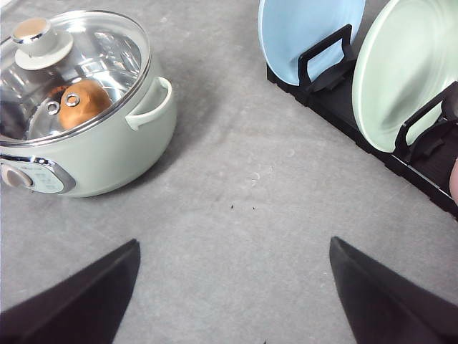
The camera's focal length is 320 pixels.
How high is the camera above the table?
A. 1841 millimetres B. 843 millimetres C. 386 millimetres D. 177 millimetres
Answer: C
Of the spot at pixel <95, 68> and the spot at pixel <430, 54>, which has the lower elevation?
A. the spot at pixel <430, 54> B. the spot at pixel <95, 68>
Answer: B
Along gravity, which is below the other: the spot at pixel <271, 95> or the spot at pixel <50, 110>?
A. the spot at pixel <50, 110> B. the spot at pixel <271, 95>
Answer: B
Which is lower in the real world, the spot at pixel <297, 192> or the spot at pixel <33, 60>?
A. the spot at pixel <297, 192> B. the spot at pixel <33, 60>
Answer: A
